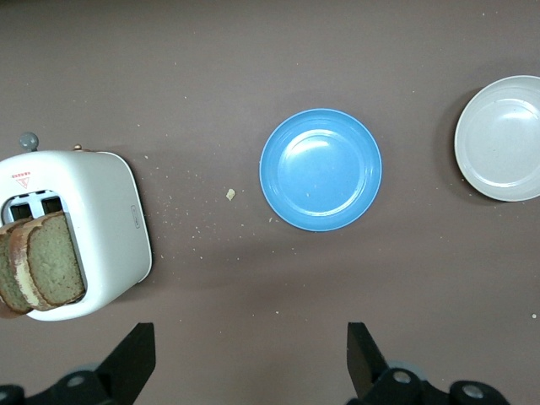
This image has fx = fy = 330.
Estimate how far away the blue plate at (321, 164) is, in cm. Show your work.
Physical span ≈ 19.9 cm
Opposite edges: (321, 109), (321, 230)
Span in the image = 230 - 109 = 121 px
Depth = focal length · physical span / span in the image = 330 · 19.9 / 121 = 54.3 cm
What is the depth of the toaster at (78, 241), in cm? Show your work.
Physical span ≈ 21.3 cm
Opposite edges: (54, 150), (96, 309)
Span in the image = √((96 - 54)² + (309 - 150)²) = 164 px
Depth = focal length · physical span / span in the image = 330 · 21.3 / 164 = 42.9 cm
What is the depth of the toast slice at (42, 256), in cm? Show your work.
Physical span ≈ 10.4 cm
Opposite edges: (32, 220), (56, 306)
Span in the image = √((56 - 32)² + (306 - 220)²) = 89 px
Depth = focal length · physical span / span in the image = 330 · 10.4 / 89 = 38.6 cm
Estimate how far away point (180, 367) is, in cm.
60.2
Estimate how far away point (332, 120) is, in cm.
52.9
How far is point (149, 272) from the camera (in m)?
0.58
